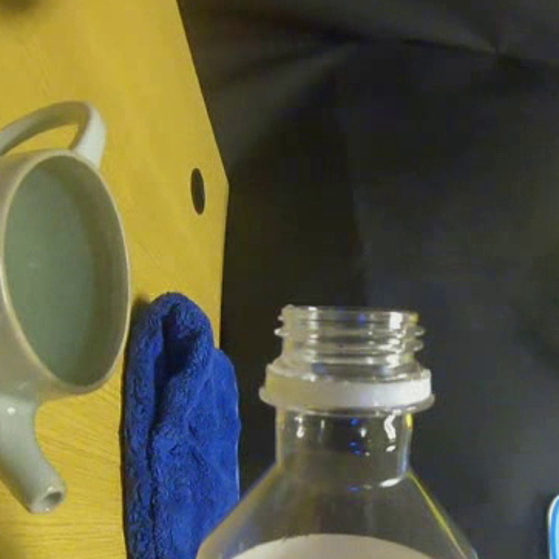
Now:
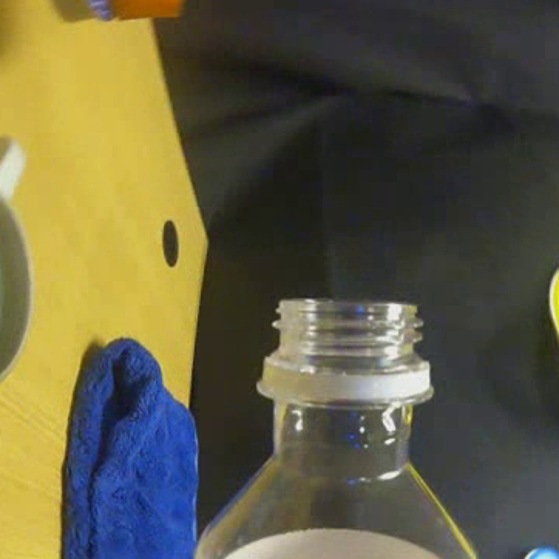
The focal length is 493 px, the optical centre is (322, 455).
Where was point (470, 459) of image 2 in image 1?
[496, 402]
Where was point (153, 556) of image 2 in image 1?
[210, 511]
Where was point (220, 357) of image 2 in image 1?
[246, 300]
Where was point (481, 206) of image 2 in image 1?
[506, 152]
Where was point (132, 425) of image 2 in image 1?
[186, 381]
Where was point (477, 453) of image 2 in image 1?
[503, 395]
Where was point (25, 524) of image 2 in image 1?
[91, 492]
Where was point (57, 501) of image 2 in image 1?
[117, 464]
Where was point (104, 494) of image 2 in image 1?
[162, 453]
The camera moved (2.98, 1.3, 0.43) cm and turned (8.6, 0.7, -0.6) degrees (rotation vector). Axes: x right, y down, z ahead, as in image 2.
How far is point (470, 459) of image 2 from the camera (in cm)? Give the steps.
Match in image 1: (496, 402)
Lens distortion: too large to triangulate
Depth ≈ 53.1 cm
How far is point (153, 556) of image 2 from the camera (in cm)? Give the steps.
Match in image 1: (210, 511)
Lens distortion: too large to triangulate
Depth ≈ 28.3 cm
